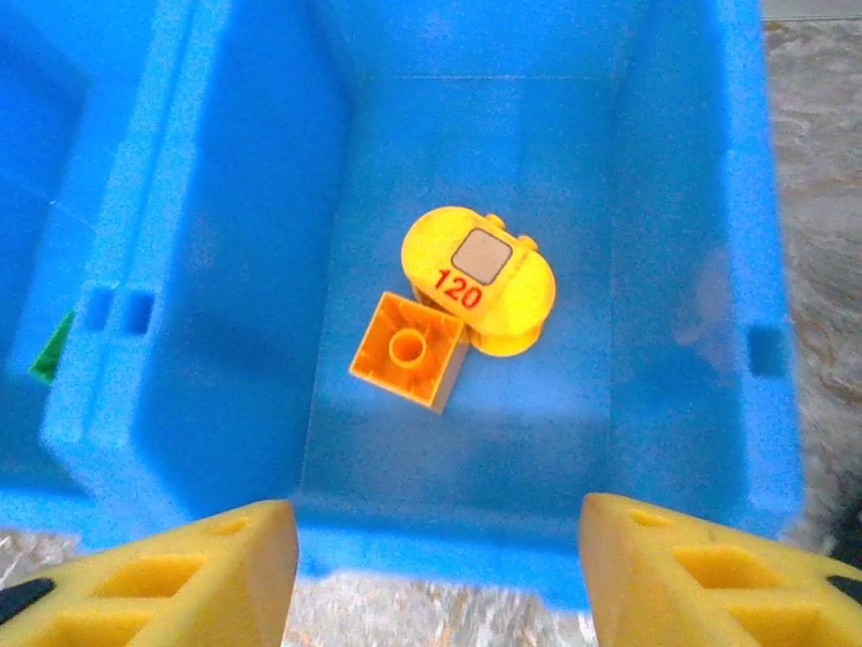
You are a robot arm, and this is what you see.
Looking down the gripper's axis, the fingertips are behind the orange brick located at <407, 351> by 10.1 centimetres.
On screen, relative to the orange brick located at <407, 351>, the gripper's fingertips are lower.
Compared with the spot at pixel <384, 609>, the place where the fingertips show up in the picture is higher.
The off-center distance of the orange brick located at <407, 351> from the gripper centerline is 1.0 centimetres to the left.
